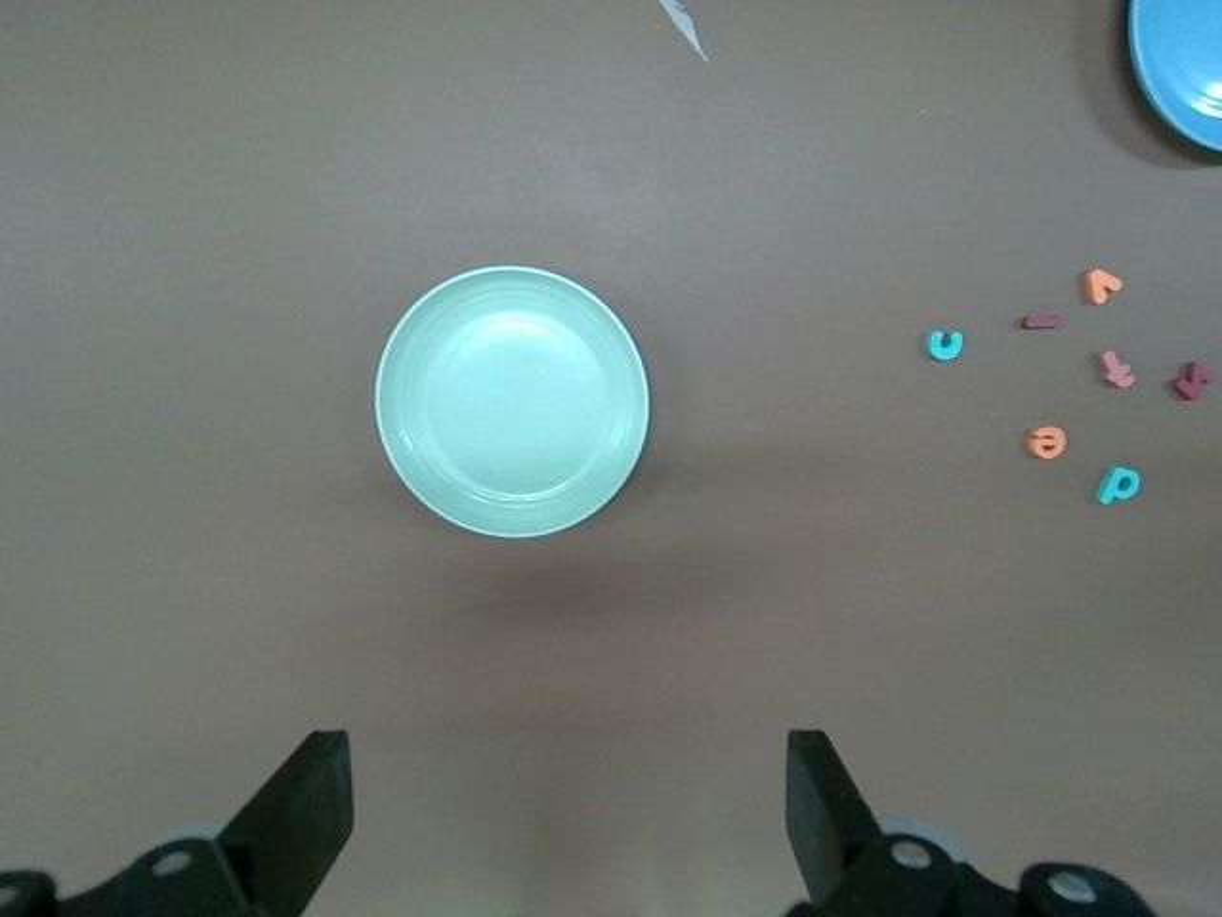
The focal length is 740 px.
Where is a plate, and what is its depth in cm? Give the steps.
Location: (510, 400)
Endpoints: (377, 401), (648, 401)
Size in the image = 648 - 377 = 271 px
Physical size ≈ 19.7 cm
Distance = focal length · physical size / size in the image = 740 · 19.7 / 271 = 53.8 cm
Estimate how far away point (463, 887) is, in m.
0.65
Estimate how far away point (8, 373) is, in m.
0.55
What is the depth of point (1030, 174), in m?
0.54
